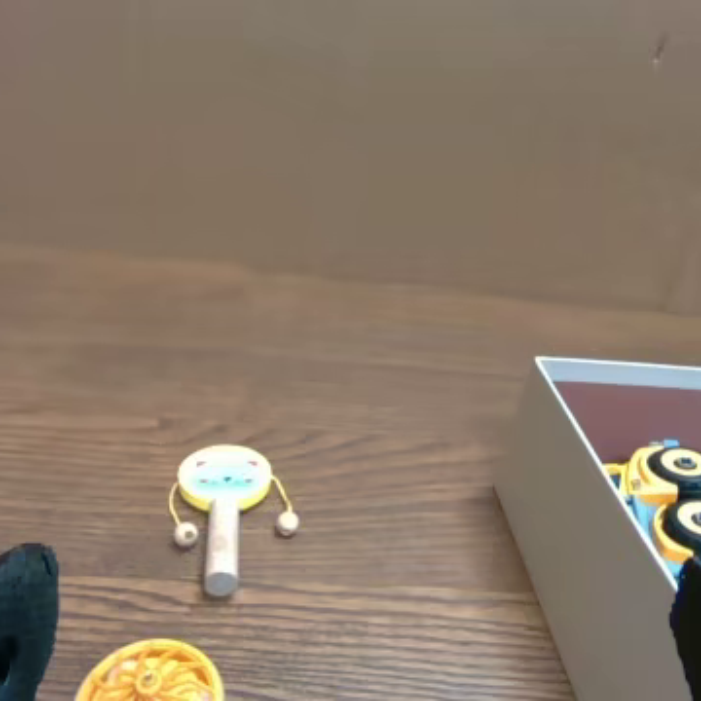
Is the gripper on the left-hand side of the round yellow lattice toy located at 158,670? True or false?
false
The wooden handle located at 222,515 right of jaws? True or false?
false
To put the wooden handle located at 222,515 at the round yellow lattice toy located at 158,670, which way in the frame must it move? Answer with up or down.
down
